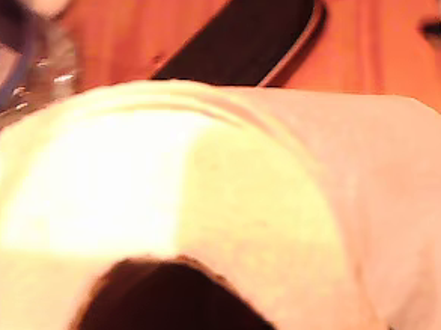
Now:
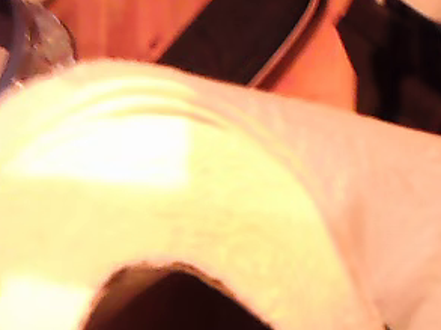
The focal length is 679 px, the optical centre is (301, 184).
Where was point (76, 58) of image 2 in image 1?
[80, 69]
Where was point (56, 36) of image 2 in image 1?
[63, 49]
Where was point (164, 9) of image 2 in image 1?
[170, 28]
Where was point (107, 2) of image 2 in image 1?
[115, 20]
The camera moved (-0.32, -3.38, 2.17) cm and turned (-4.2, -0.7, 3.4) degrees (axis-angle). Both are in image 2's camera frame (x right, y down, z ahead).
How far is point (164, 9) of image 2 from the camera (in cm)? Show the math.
In image 1: (170, 28)
Lens distortion: small
Corrected for the turn = (170, 28) rotated by (4.2, 0.7, -3.4) degrees = (165, -17)
Disparity in y = -17 − 9 = -26 px
Pixels from centre = -17 − 184 = -201 px
Depth = (focal length × move down − pixels from centre × move ahead) / disparity = (679 × (-3.38) − (-201) × 2.17) / (-26) = (-2295.02 − (-436.17)) / (-26) = -1858.85 / (-26) = 71.5 cm
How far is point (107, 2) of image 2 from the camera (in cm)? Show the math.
In image 1: (115, 20)
Lens distortion: small
Corrected for the turn = (115, 20) rotated by (4.2, 0.7, -3.4) degrees = (109, -22)
Disparity in y = -22 − 2 = -24 px
Pixels from centre = -22 − 184 = -206 px
Depth = (focal length × move down − pixels from centre × move ahead) / disparity = (679 × (-3.38) − (-206) × 2.17) / (-24) = (-2295.02 − (-447.02)) / (-24) = -1848 / (-24) = 77.0 cm
